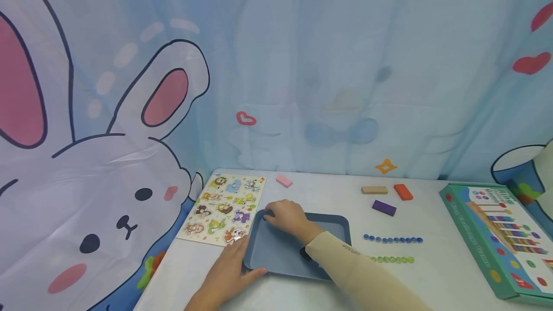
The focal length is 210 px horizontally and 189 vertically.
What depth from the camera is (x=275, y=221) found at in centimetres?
54.7

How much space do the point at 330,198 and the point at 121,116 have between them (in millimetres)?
619

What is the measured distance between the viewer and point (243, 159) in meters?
0.811

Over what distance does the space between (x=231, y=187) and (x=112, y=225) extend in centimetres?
38.2

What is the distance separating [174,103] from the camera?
1.784 ft

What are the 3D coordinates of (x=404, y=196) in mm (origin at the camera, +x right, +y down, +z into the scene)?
(422, 145, 645)

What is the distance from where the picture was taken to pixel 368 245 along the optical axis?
548 millimetres

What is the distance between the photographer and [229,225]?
2.142 ft

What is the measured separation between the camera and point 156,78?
474 mm

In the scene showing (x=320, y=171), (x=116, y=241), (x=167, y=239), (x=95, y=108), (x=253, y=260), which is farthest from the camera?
(x=320, y=171)

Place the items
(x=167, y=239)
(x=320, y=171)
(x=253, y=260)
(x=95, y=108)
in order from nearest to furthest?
1. (x=95, y=108)
2. (x=253, y=260)
3. (x=167, y=239)
4. (x=320, y=171)

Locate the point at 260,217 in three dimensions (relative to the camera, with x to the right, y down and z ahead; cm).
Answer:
(-2.5, 21.0, 62.9)

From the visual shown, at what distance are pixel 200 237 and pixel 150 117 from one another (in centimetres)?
41.2

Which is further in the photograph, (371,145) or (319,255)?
(371,145)

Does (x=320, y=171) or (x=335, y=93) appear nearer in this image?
(x=335, y=93)

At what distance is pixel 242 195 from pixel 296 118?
0.356m

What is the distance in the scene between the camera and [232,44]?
0.512m

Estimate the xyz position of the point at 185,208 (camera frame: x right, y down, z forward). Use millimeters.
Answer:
(-281, 200, 693)

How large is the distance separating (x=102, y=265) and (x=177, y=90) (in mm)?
472

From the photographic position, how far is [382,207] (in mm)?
620

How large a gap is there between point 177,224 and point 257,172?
33.8 cm

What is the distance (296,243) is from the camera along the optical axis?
1.876ft

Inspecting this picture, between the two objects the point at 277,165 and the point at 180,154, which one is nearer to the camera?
the point at 180,154
